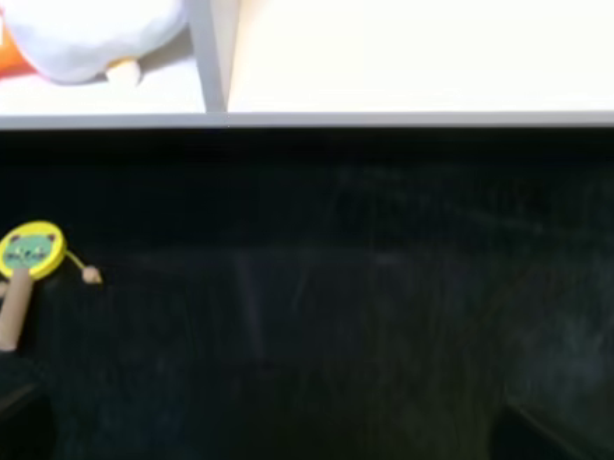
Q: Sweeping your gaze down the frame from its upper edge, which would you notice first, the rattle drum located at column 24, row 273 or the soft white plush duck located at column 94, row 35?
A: the soft white plush duck
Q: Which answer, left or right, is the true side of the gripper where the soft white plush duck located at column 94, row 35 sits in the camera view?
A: left
